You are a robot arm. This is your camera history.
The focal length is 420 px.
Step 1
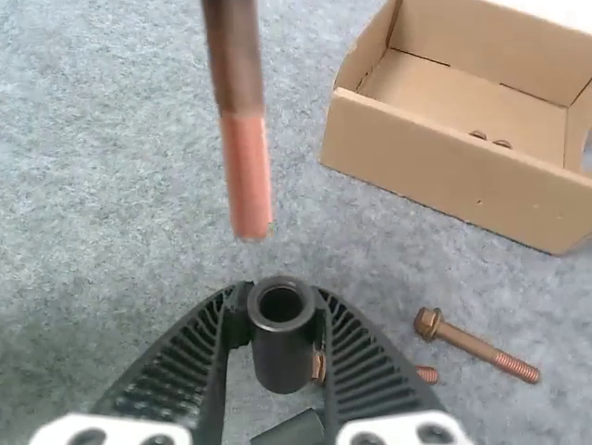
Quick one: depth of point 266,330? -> 10.4 centimetres.
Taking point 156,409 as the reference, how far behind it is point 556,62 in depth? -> 29.1 centimetres.
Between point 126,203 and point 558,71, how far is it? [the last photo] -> 37.8 centimetres.
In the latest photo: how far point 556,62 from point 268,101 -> 25.6 centimetres.
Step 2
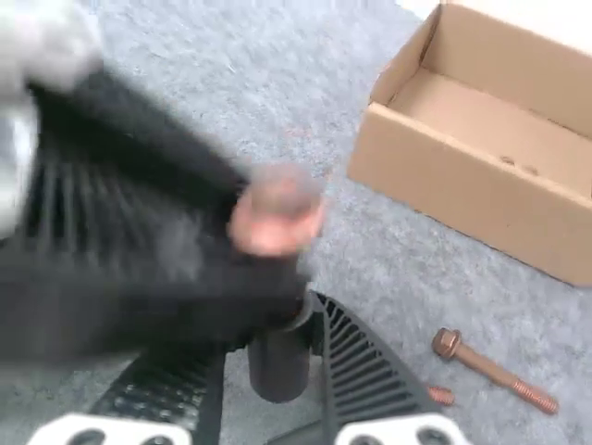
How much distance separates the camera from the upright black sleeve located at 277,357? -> 12.0 centimetres.
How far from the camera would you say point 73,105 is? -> 8.4 centimetres.
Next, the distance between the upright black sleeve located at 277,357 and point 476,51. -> 37.3 centimetres.
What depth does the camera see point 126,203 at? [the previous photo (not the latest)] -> 27.9 centimetres.
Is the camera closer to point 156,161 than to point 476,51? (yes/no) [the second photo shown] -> Yes.
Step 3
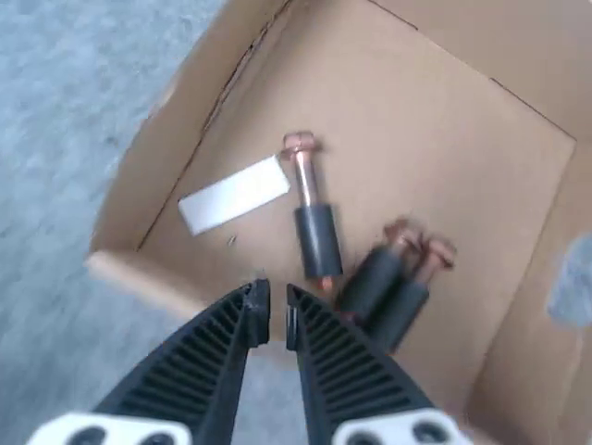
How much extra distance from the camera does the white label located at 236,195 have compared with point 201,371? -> 10.9 centimetres.
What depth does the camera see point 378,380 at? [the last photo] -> 9.0 centimetres.
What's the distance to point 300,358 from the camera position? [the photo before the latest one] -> 12.5 centimetres.
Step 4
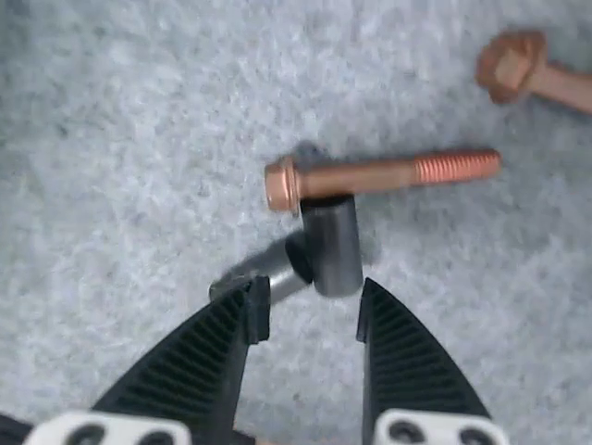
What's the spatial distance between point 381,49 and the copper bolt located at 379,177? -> 3.8 centimetres.
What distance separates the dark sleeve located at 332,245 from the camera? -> 13.6 centimetres.
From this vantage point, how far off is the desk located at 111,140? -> 13.7 centimetres.
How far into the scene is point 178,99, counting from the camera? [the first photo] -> 34.2 centimetres.
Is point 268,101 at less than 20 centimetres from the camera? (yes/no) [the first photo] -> No.
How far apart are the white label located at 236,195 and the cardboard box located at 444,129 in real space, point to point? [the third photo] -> 11.9 centimetres.
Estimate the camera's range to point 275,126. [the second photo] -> 34.3 centimetres.
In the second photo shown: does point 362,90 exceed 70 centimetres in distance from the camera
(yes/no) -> No.
